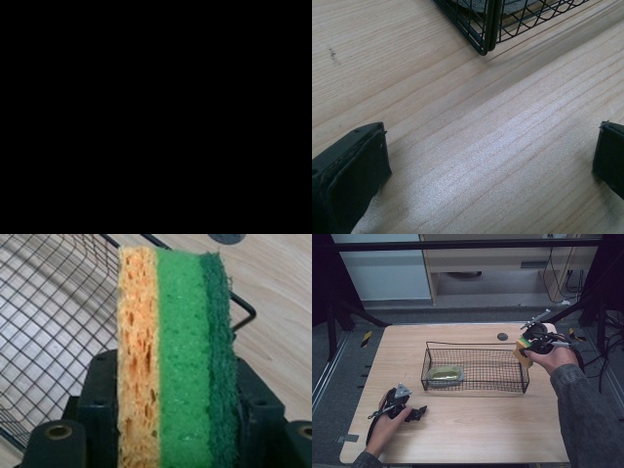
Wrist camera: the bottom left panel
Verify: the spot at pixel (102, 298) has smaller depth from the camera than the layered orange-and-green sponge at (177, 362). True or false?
False

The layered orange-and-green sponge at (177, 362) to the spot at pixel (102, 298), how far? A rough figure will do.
24 centimeters

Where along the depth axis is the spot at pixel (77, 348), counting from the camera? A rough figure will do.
29 centimeters

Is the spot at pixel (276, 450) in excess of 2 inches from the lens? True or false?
True

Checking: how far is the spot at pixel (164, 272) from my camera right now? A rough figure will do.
8 centimeters

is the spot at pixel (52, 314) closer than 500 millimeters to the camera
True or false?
True

